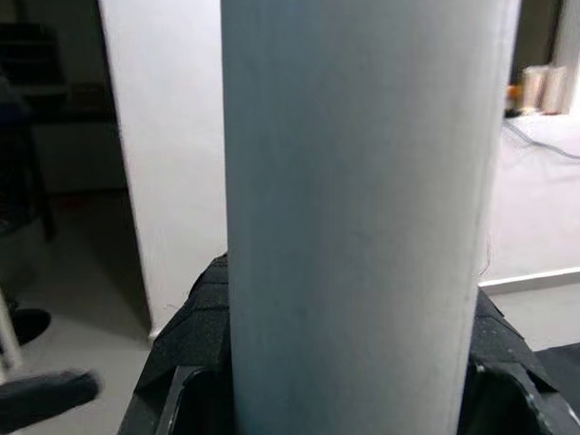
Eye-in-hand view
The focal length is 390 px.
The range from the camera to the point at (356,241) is 0.05 m.
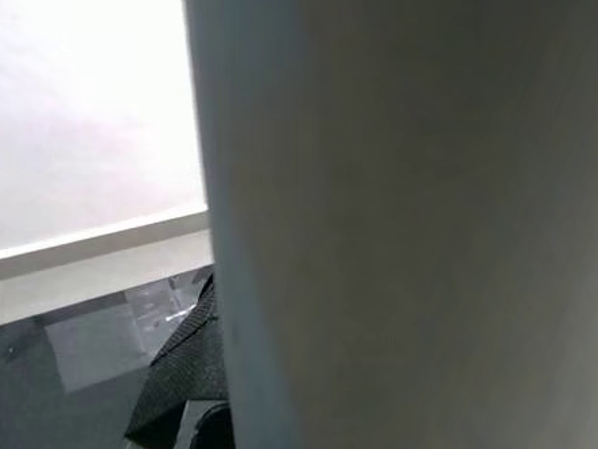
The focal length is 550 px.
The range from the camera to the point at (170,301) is 0.34 m.
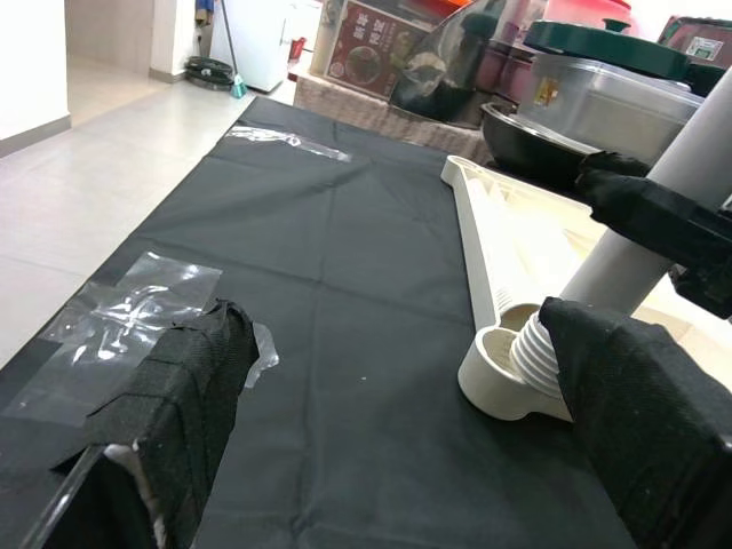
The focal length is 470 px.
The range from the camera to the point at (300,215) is 0.44 m.
